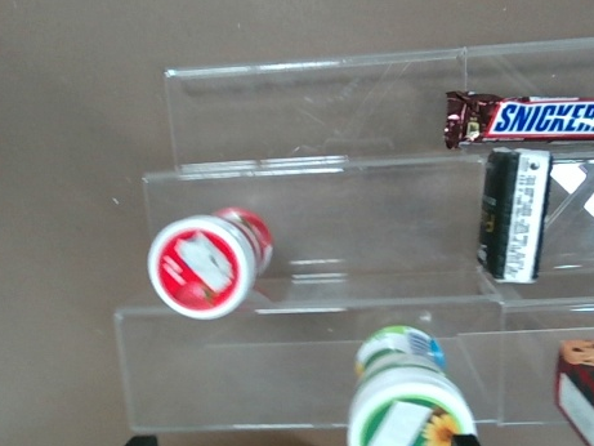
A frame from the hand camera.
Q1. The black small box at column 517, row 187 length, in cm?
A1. 7.5

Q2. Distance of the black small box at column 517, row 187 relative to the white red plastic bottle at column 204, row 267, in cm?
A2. 17.7

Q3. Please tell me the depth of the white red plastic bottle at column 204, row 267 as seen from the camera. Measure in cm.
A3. 26.6

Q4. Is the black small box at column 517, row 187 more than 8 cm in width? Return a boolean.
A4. false

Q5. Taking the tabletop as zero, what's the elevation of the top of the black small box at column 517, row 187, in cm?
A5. 14.3

